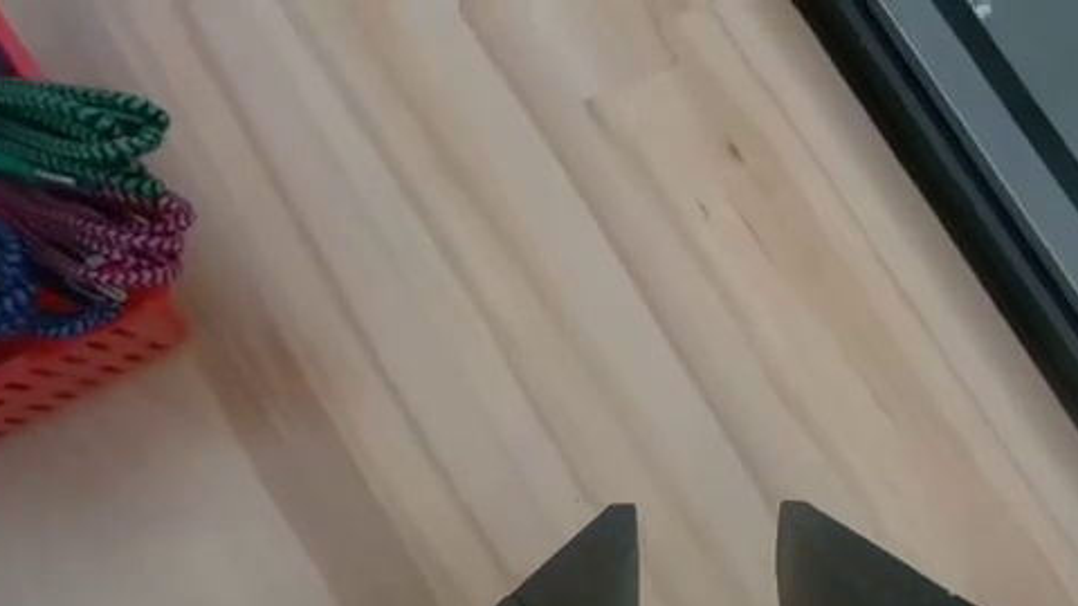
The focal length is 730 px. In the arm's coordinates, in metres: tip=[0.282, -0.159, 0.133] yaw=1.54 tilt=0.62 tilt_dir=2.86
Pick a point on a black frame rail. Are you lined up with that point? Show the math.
Black frame rail: at (1056, 295)
Where the gripper would land if lowered straight down: (600, 561)
Offset right in the picture ≈ 0.181 m
Offset up in the picture ≈ 0.106 m
Picture right, in the arm's axes = (cos(yaw), sin(yaw)) = (cos(1.54), sin(1.54)) = (0.031, 1.000)
Picture up, in the arm's axes = (-sin(yaw), cos(yaw)) = (-1.000, 0.031)
Move = offset right × picture right + offset up × picture up = 0.181 × (0.031, 1.000) + 0.106 × (-1.000, 0.031) = (-0.100, 0.184) m
Target = tip + move = (0.282, -0.159) + (-0.100, 0.184) = (0.182, 0.025) m
Distance to move = √((-0.100)² + 0.184²) = 0.209 m
Lined up (within 0.02 m)? 0.209 ≥ 0.02, so no
